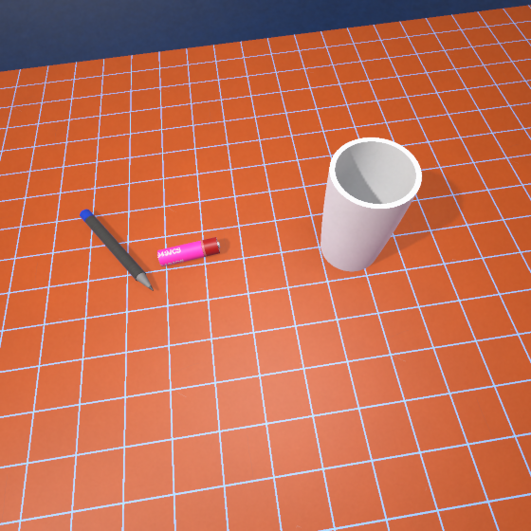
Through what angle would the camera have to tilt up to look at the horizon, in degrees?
64
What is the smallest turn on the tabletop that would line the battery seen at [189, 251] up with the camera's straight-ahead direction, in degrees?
80
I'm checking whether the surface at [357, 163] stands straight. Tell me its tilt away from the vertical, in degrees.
1
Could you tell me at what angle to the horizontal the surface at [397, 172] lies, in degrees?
89
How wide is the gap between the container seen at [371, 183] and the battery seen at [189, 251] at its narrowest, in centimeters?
8.5
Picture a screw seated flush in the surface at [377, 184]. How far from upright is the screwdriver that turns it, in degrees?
88
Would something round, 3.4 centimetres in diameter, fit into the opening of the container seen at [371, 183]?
Yes.
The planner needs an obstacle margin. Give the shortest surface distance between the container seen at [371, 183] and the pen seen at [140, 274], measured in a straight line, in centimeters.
14.2
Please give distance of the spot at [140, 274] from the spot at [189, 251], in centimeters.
4.3
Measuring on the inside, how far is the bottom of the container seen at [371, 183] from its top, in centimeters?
8.9
